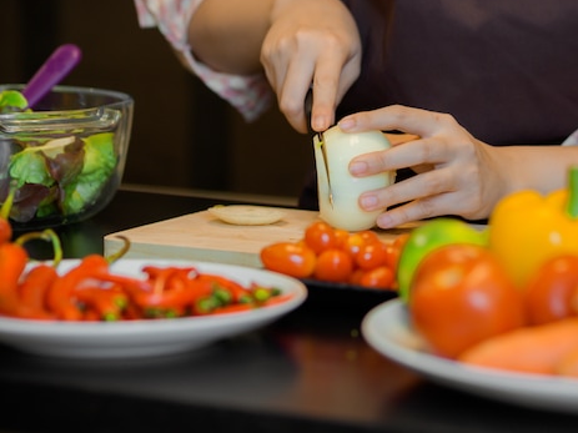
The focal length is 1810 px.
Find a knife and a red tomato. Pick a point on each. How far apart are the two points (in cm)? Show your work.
Knife: at (318, 140), depth ≈ 149.1 cm
Red tomato: at (462, 298), depth ≈ 98.1 cm
Gap across the image ≈ 14.3 cm
Depth gap = 149.1 - 98.1 = 51.0 cm
Distance = √(gap across the image² + depth gap²) = √(14.3² + 51.0²) = 53.0 cm
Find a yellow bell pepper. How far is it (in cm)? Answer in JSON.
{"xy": [569, 228], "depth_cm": 104.9}
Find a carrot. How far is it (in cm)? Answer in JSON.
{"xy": [532, 346], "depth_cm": 96.3}
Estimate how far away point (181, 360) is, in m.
1.072
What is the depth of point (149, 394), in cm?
100.5
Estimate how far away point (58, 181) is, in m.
1.508
